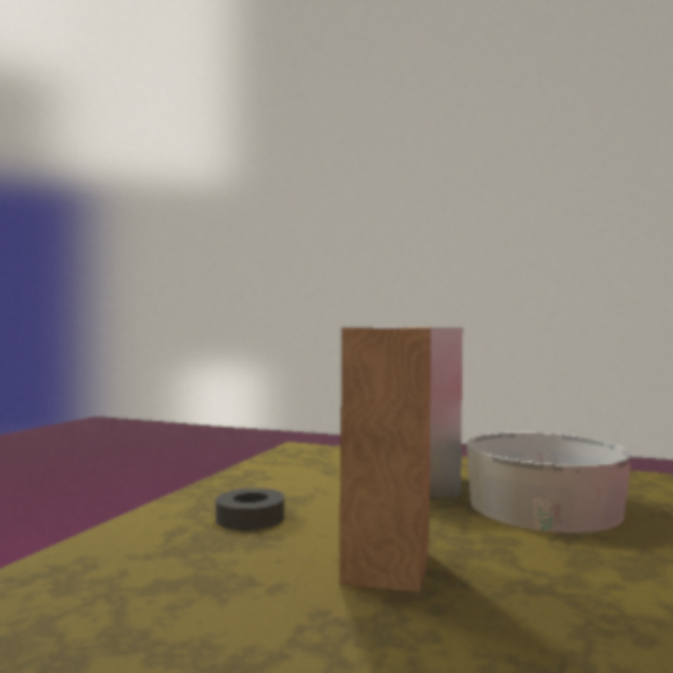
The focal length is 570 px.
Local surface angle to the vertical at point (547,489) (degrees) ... 4
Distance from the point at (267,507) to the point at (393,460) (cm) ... 16.6
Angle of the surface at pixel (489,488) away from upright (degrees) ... 5
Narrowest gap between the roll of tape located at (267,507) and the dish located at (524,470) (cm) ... 17.9
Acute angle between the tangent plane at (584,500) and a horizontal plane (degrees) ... 85
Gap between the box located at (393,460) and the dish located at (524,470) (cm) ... 9.9
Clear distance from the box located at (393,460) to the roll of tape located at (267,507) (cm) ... 8.6
